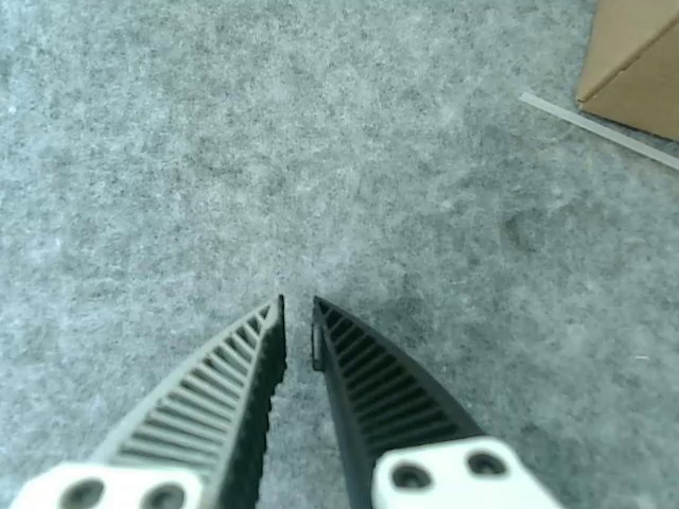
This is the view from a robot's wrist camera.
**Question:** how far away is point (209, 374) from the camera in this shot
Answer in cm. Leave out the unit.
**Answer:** 9.9

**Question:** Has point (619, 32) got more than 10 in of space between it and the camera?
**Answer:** Nope.

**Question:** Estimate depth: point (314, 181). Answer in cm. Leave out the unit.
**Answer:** 14.7

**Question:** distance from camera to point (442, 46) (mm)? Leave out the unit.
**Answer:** 158

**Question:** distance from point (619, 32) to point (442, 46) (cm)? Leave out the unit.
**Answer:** 5.2

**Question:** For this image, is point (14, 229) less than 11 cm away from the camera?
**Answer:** Nope.

